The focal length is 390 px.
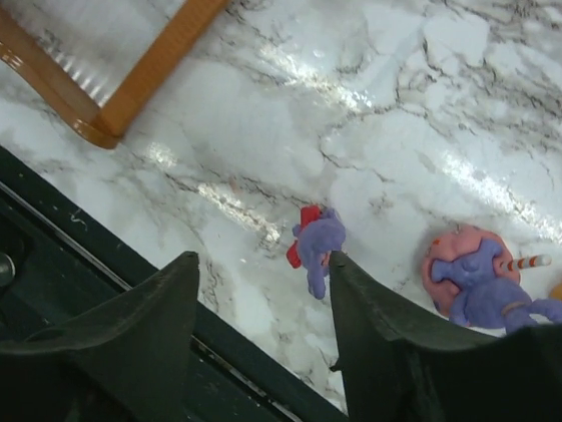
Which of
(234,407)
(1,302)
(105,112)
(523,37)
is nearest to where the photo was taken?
(523,37)

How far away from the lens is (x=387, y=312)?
87 millimetres

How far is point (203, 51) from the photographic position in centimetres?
28.5

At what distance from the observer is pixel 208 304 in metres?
0.307

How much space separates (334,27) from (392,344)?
9.83 inches

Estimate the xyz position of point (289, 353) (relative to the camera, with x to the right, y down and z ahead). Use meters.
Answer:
(0.006, 0.108, 0.298)

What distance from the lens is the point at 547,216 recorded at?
253 mm

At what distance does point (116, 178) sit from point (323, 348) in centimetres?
20.7

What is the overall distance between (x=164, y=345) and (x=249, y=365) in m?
0.224

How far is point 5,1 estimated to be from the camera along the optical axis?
0.310 metres

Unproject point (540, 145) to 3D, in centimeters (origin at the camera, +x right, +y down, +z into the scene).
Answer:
(16.6, -4.2, 24.9)

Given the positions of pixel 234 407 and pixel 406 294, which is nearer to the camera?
pixel 406 294

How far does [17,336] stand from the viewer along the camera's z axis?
0.341m

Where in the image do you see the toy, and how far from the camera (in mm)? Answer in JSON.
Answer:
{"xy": [317, 252], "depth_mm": 239}

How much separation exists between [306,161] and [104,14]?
19.2cm

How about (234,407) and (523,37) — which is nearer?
(523,37)

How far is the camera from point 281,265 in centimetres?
29.2

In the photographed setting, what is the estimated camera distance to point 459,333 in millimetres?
73
